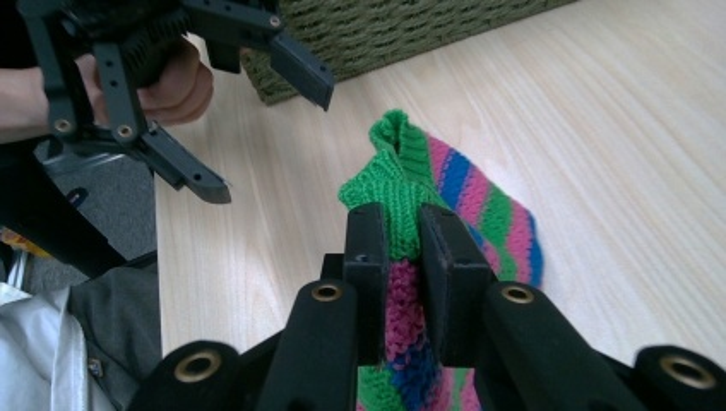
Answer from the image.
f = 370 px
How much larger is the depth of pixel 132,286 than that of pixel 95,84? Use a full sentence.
How much farther pixel 132,286 is than pixel 95,84 from the camera: 20.2 cm.
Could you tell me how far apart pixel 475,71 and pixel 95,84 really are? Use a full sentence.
The real-world distance between pixel 475,71 and pixel 95,84 is approximately 26.4 cm.
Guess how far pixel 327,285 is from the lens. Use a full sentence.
From the lens, pixel 327,285 is about 7.1 cm away.
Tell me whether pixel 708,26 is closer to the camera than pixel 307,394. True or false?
False
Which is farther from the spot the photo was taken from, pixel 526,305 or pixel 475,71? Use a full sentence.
Comparing pixel 475,71 and pixel 526,305, the more distant object is pixel 475,71.
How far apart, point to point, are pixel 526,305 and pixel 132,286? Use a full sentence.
The segment joining pixel 526,305 and pixel 132,286 has a length of 41.4 cm.
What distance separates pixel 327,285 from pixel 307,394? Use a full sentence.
In the real scene, pixel 327,285 and pixel 307,394 are separated by 2.5 cm, point to point.
